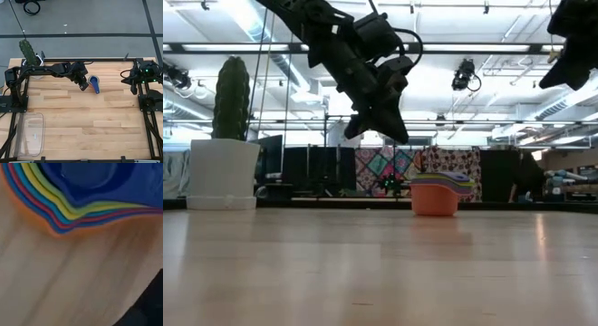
Seen from the camera, the measuring cups near (91, 164) lies at a depth of 6.8 inches.
From where the picture was taken, the point at (3, 165) is about 6.6 inches away.
From the lens, the point at (126, 309) is about 8.7 inches away.
The camera sees the point at (117, 191) at a depth of 6.2 inches.
